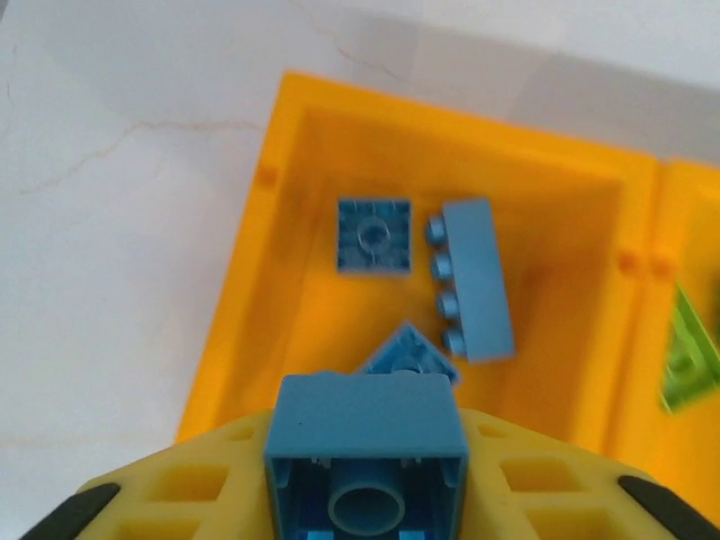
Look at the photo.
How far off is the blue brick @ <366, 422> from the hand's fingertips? The fingertips are 24 millimeters from the blue brick @ <366, 422>.
